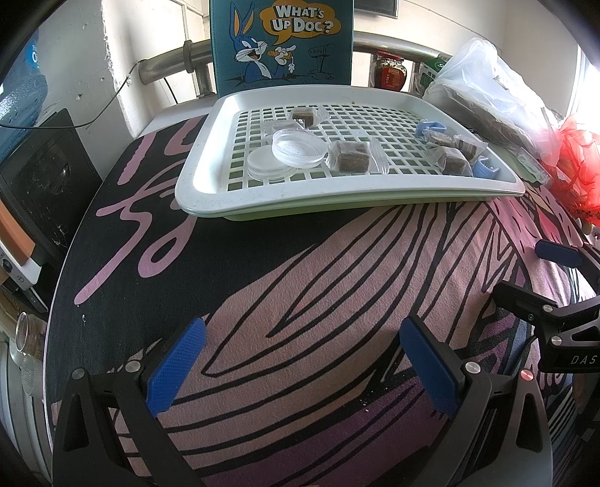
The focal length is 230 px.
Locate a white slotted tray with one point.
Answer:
(210, 187)

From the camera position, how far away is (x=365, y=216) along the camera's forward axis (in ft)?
0.517

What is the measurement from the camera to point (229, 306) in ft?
0.389

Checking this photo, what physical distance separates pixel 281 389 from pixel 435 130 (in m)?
0.286

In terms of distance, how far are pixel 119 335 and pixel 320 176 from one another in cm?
17.9

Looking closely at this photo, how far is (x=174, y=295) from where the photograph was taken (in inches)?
4.76

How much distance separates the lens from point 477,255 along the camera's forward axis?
137mm

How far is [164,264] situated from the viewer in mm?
133

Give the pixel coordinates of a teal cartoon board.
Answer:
[283, 41]

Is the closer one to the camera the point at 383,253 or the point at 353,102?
the point at 383,253

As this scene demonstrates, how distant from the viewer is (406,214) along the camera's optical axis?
16.0 cm

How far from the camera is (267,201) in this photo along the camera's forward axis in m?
0.116

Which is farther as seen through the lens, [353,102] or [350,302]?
[353,102]

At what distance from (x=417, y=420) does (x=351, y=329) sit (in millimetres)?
62

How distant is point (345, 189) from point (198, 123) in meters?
0.265

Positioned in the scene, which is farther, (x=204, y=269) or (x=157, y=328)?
(x=204, y=269)

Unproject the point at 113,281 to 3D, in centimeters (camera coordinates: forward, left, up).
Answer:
(12.3, 13.4, -2.2)

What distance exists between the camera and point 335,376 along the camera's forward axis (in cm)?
9.7

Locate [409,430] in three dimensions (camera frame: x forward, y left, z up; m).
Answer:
(0.077, -0.052, -0.086)

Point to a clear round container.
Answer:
(298, 147)
